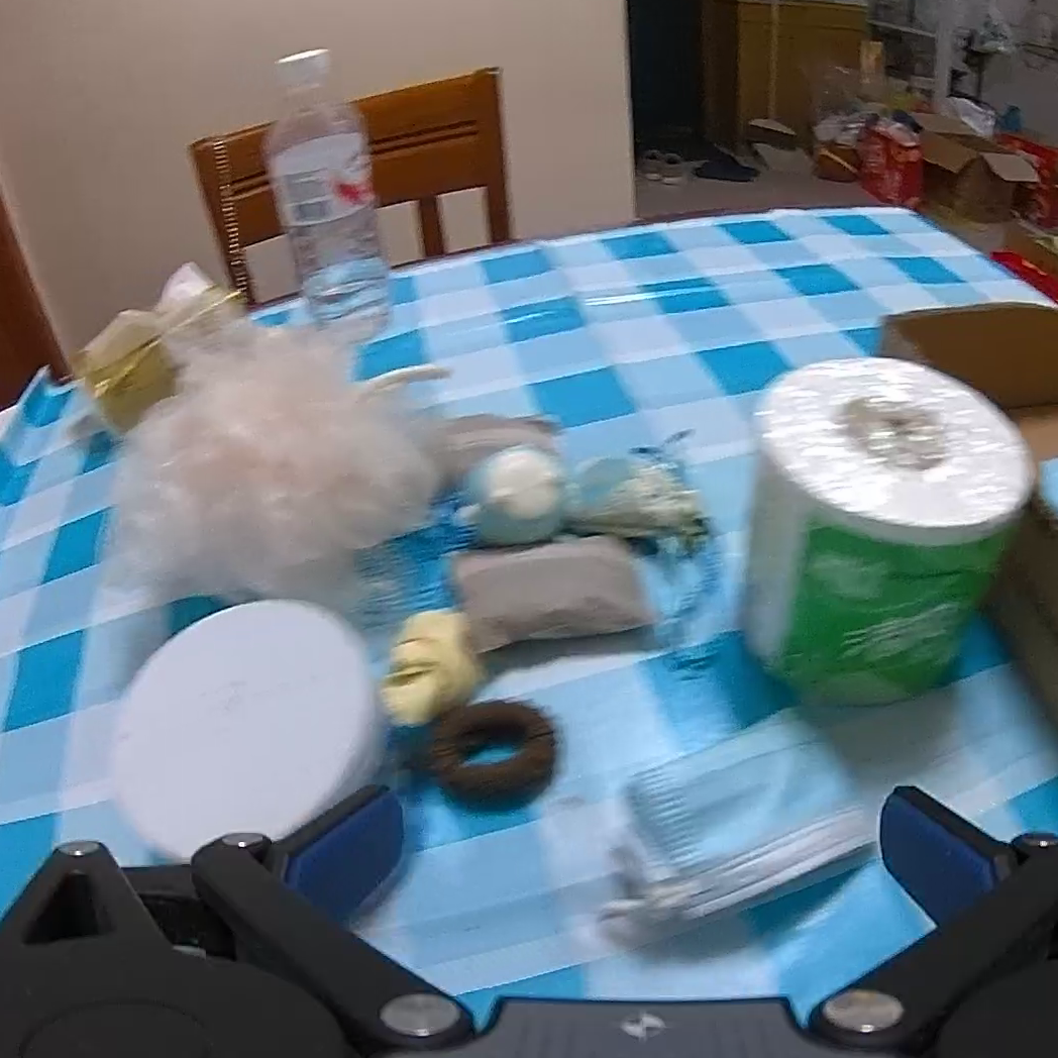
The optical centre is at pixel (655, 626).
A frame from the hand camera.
Give me the signed offset of the pale blue round plush toy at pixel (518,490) from the camera along each of the axes x forward, y right, z up, in m.

0.317, -0.053, 0.054

Measured from the camera, what are the coordinates of the brown hair scrunchie along x forward, y right, z up? Please use m.

0.277, -0.066, -0.043

Please provide the camera-relative position of the grey pouch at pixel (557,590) as an (x, y, z) triple in m, using the convention x forward, y right, z up.

0.311, -0.035, 0.011

quick one: x, y, z of the white lid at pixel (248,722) from the camera in m? axes x forward, y right, z up.

0.210, -0.122, -0.033

